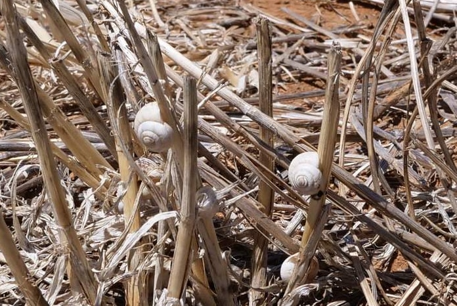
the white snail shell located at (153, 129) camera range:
285 millimetres
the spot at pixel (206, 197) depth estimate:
300 millimetres
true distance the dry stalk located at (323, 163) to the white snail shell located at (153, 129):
53 millimetres
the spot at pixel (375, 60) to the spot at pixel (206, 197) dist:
92 millimetres
